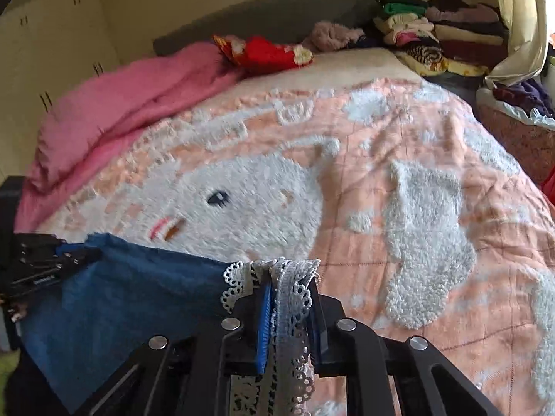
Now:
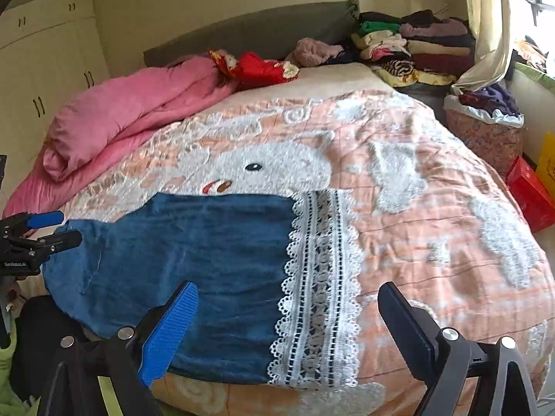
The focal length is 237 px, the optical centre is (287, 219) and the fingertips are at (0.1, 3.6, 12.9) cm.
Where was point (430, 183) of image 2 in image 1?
[480, 255]
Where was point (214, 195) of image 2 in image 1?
[151, 247]
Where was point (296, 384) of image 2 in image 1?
out of view
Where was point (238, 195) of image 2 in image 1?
[169, 257]
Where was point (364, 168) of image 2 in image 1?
[375, 221]
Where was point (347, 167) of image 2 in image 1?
[347, 217]
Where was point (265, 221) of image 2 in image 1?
[187, 314]
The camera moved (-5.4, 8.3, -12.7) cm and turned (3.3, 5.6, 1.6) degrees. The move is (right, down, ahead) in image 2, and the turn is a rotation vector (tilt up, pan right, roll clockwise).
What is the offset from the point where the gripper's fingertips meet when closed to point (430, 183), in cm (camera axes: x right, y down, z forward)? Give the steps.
Match in image 1: (480, 255)
Lens distortion: too large to triangulate
Estimated depth ≈ 28.3 cm
Right of the camera ≈ 19.8 cm
Down from the camera ≈ -5.0 cm
From the fingertips = (right, down, depth) - fingertips = (19.8, -5.0, 28.3) - (0.1, 3.6, 12.9) = (19.7, -8.6, 15.4) cm
Between the fingers? no
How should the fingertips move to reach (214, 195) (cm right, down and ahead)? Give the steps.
Match in image 1: (151, 247)
Lens distortion: too large to triangulate
Estimated depth ≈ 31.9 cm
Right of the camera ≈ -10.3 cm
Down from the camera ≈ -3.4 cm
From the fingertips = (right, down, depth) - fingertips = (-10.3, -3.4, 31.9) - (0.1, 3.6, 12.9) = (-10.4, -7.0, 19.0) cm
Between the fingers? no
